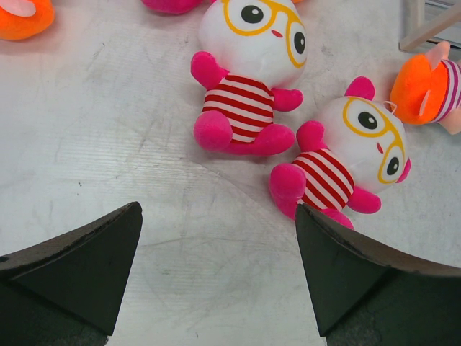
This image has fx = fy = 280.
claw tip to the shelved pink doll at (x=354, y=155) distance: 0.209 metres
